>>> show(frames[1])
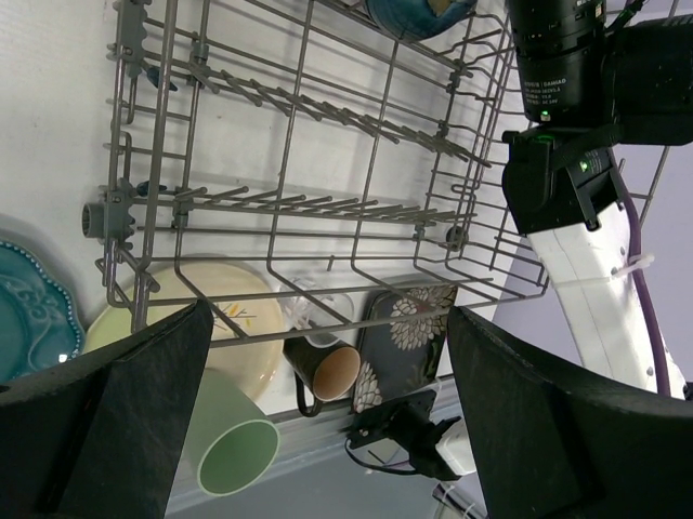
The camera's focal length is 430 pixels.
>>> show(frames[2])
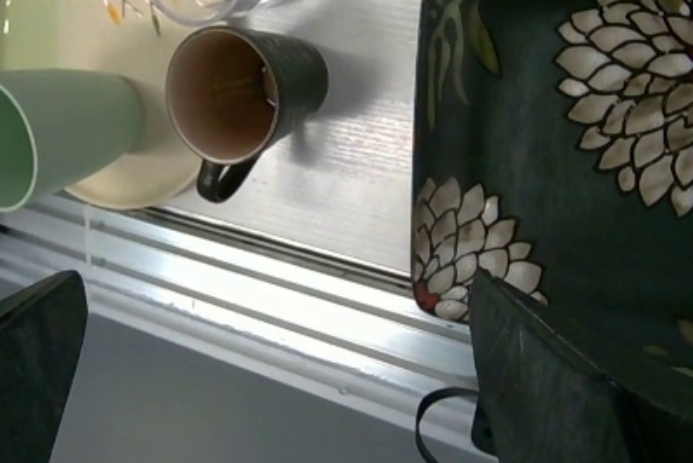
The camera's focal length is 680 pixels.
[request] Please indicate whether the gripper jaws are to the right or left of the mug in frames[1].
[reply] Right
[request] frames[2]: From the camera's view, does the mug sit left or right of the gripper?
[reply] Left
